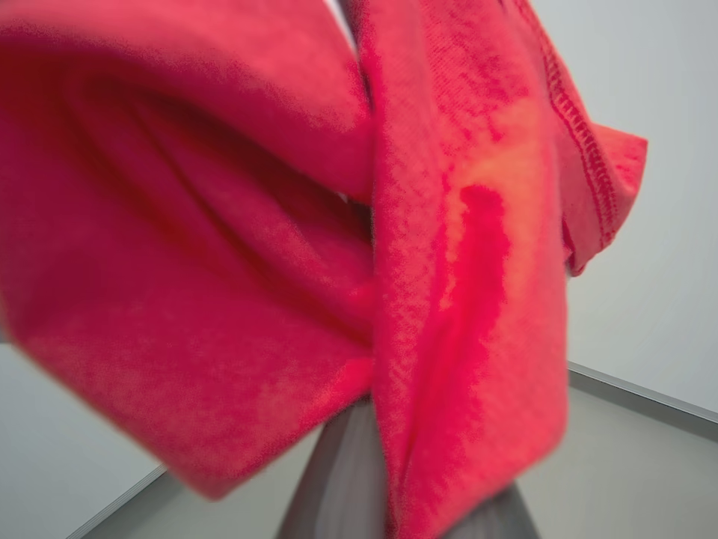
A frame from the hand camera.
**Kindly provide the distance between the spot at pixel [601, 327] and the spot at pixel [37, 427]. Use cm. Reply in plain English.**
approx 77.4 cm

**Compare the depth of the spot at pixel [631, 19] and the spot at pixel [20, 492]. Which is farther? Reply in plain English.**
The spot at pixel [20, 492] is the farther one.

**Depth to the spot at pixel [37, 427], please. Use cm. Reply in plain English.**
43.9 cm.

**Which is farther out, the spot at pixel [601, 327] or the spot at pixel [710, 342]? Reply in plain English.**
My answer is the spot at pixel [601, 327].

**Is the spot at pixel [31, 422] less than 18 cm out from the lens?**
No

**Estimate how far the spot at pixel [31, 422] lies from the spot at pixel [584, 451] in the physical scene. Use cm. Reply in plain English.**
Approximately 76.3 cm.

